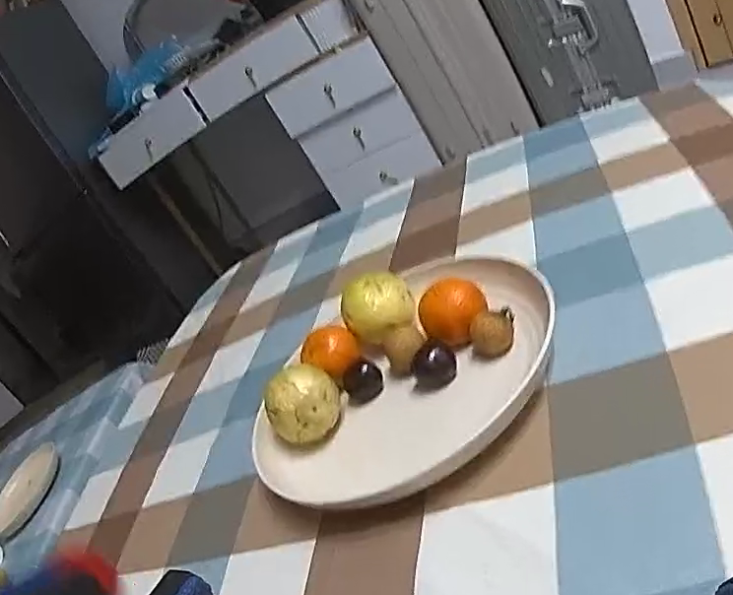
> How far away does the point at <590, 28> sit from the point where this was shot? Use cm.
Roughly 146.5 cm.
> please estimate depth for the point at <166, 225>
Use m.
That's 2.456 m.
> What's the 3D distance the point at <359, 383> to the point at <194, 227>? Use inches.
Looks like 89.1 in.
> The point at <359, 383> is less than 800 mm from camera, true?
Yes.
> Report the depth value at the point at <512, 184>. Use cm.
Somewhere near 56.2 cm.
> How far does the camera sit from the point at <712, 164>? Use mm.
Estimated at 415 mm.
